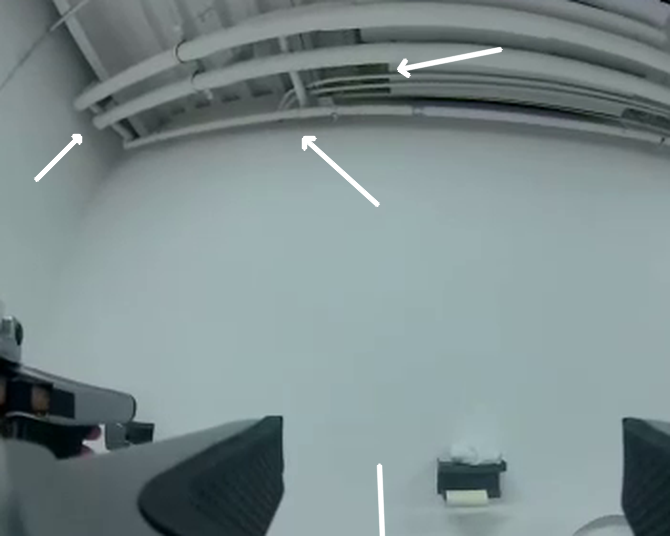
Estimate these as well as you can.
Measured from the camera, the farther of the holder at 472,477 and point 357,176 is point 357,176.
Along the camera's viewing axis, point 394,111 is 1255 millimeters out.
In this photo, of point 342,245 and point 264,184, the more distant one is point 264,184.
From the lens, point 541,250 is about 838 millimeters away.
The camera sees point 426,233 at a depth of 1001 millimeters.
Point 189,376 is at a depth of 1000 millimeters.
